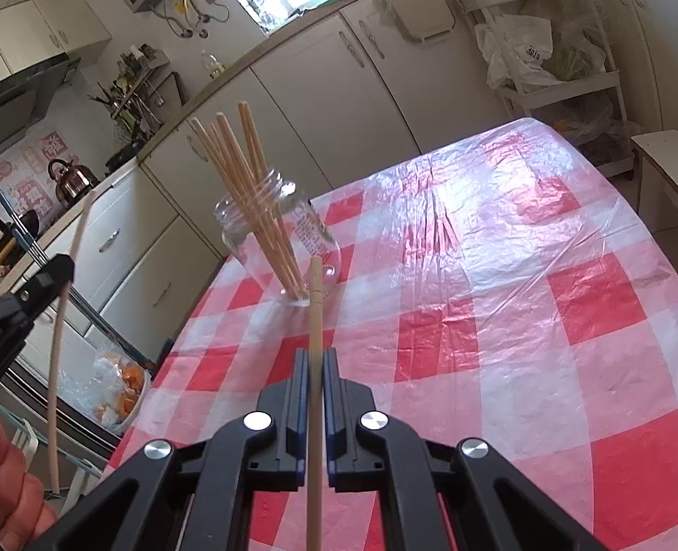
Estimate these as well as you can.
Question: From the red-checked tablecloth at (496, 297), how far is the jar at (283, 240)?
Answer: Taking depth into account, the red-checked tablecloth at (496, 297) and the jar at (283, 240) are 167 mm apart.

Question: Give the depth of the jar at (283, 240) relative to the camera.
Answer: From where the picture was taken, the jar at (283, 240) is about 255 mm away.

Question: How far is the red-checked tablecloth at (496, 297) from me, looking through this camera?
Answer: Seen from the camera, the red-checked tablecloth at (496, 297) lies at a depth of 195 mm.

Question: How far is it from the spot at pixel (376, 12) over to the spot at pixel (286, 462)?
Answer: The 3D distance between the spot at pixel (376, 12) and the spot at pixel (286, 462) comes to 1064 mm.

